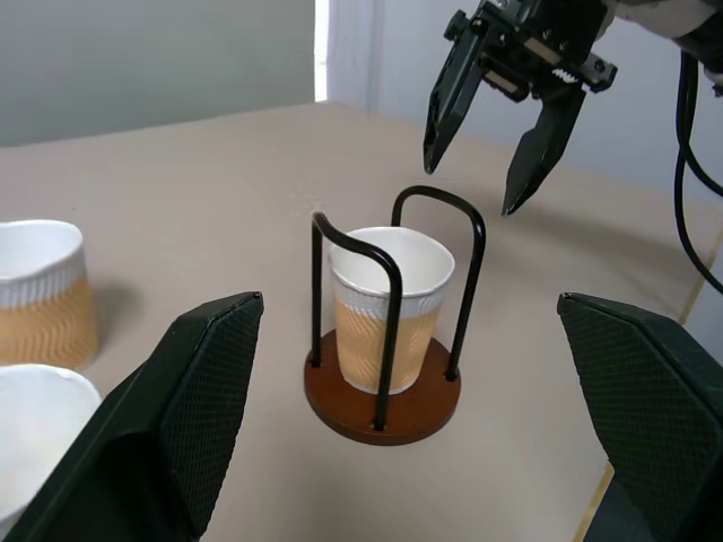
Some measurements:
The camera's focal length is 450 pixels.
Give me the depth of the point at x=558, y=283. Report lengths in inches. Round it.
16 inches
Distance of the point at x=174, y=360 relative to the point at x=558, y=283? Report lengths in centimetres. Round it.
40 centimetres
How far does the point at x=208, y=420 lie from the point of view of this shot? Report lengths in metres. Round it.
0.07 metres
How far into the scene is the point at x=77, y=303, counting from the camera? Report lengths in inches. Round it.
10 inches
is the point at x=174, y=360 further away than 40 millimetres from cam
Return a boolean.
true
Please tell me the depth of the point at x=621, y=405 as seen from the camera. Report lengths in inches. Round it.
3 inches
